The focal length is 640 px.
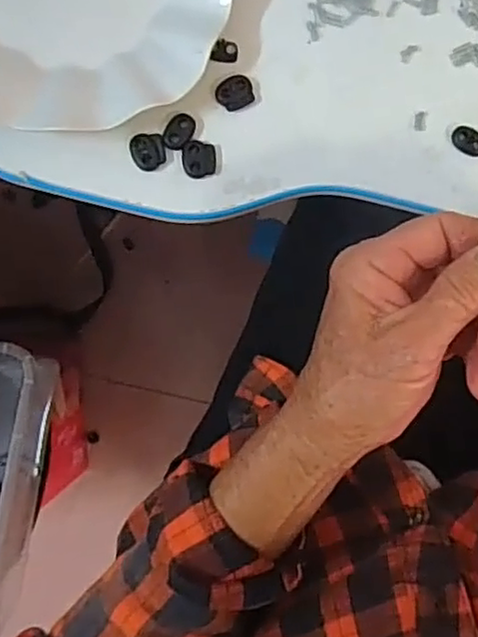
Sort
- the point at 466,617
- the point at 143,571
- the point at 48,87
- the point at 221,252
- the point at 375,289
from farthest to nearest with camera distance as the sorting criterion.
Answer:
the point at 221,252, the point at 48,87, the point at 143,571, the point at 466,617, the point at 375,289

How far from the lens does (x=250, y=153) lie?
37.4cm

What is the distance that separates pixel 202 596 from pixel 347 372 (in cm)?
13.2

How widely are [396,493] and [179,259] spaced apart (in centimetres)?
73.8

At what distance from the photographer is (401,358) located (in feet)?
0.836

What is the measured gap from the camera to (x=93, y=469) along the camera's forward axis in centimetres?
107.7

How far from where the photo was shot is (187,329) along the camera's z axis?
1102mm

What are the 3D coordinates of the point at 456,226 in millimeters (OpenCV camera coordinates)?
(95, -40, 267)

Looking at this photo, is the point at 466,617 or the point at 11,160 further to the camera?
the point at 11,160

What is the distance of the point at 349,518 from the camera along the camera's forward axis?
0.410 meters

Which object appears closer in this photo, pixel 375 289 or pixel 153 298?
pixel 375 289

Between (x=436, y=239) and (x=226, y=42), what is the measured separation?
18.9 cm

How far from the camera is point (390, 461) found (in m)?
0.415

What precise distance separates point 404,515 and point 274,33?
30.2 cm

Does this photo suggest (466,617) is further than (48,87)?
No

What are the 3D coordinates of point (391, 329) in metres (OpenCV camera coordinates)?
(0.063, 0.004, 0.260)

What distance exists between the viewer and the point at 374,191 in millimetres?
373

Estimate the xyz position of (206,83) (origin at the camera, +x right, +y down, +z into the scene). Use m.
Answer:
(-0.018, -0.138, 0.373)

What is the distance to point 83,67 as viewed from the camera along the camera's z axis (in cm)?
37.4

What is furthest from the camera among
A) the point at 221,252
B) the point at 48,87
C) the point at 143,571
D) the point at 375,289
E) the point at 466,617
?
the point at 221,252

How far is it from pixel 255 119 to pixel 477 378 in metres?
0.202

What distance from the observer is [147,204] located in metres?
0.380

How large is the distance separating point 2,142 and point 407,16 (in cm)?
24.6
